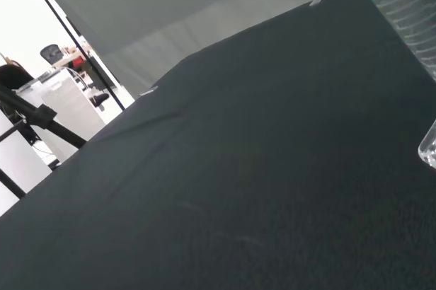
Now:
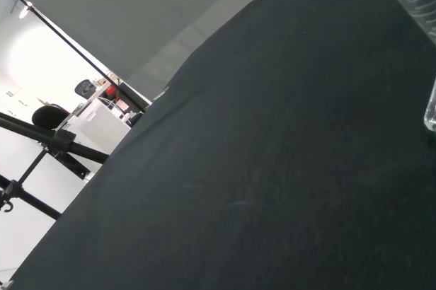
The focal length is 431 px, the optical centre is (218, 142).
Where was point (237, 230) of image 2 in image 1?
[244, 265]
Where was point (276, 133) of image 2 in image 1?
[284, 179]
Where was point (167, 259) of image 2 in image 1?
[167, 274]
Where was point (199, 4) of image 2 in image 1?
[193, 4]
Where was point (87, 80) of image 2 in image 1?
[55, 45]
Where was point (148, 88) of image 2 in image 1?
[123, 72]
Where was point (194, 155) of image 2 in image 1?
[193, 173]
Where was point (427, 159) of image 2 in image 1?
[429, 250]
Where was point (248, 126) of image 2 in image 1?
[253, 162]
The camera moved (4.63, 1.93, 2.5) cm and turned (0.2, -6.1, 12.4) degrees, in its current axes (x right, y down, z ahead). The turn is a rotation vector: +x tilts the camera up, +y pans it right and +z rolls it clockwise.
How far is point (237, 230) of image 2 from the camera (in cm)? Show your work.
In image 1: (244, 265)
Lens distortion: small
Without the rotation = (244, 265) rotated by (-0.2, 6.1, -12.4) degrees = (317, 255)
Disparity in x = 317 - 237 = 80 px
Pixels from centre = 317 - 218 = 99 px
Depth = (focal length * move right - pixels from centre * move ahead) / disparity = (431 * 4.63 - 99 * 2.5) / 80 = (1995.53 - 247.5) / 80 = 1748.03 / 80 = 21.9 cm
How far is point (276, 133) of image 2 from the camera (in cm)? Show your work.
In image 1: (284, 179)
Lens distortion: small
Without the rotation = (284, 179) rotated by (-0.2, 6.1, -12.4) degrees = (338, 161)
Disparity in x = 338 - 276 = 62 px
Pixels from centre = 338 - 218 = 120 px
Depth = (focal length * move right - pixels from centre * move ahead) / disparity = (431 * 4.63 - 120 * 2.5) / 62 = (1995.53 - 300) / 62 = 1695.53 / 62 = 27.3 cm
